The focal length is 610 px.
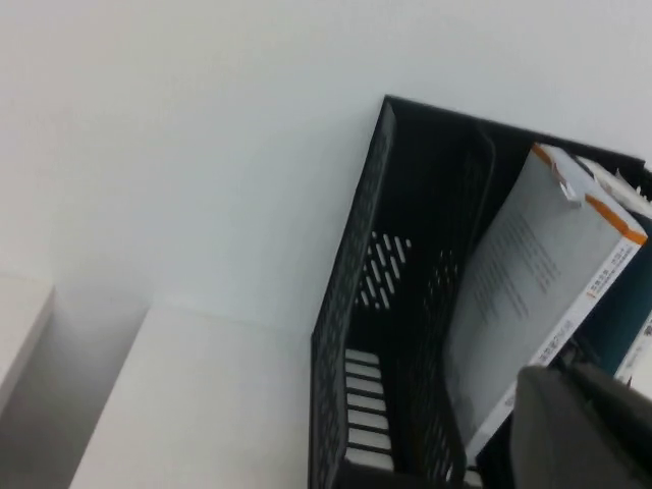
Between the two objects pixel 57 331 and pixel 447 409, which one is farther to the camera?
pixel 57 331

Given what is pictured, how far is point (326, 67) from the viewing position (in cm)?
52.7

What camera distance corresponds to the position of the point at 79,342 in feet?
2.213

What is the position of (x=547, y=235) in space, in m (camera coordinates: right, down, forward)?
(0.175, -0.013, 0.481)

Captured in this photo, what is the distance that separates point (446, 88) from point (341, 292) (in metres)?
0.200

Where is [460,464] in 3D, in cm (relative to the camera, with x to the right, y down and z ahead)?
(9.9, 15.1, 44.1)

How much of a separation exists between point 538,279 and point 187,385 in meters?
0.320

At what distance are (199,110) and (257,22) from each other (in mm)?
92

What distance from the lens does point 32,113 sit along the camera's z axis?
55.0 cm

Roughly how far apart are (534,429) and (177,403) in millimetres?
484

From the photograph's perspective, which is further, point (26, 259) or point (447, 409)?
point (26, 259)

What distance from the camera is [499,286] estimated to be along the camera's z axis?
52.1 cm

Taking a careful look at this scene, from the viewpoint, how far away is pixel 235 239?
0.611 m

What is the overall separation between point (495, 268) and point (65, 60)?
410 millimetres

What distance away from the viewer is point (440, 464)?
1.533 ft

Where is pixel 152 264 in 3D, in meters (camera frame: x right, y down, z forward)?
(-0.172, 0.011, 0.626)

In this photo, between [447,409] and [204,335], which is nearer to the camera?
[447,409]

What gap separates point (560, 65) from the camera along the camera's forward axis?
0.527 metres

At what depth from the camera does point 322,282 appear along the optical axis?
2.090 ft

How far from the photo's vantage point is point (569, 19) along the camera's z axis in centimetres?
50.9

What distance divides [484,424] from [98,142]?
1.342 feet
